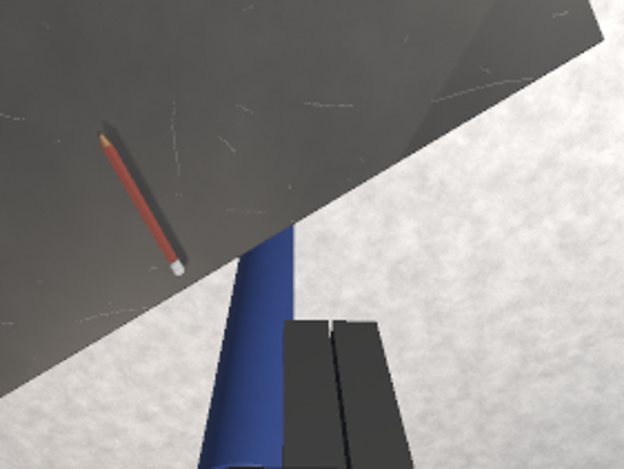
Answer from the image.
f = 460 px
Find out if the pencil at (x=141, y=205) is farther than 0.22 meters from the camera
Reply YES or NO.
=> YES.
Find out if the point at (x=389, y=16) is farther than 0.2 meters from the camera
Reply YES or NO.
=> YES.
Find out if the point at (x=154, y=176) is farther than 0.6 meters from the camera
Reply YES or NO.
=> NO.
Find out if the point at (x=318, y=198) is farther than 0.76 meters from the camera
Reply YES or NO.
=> NO.
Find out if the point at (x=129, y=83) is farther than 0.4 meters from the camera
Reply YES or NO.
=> NO.
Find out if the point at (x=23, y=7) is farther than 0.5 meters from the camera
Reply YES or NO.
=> NO.
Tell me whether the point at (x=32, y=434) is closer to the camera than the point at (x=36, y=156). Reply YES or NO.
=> NO.
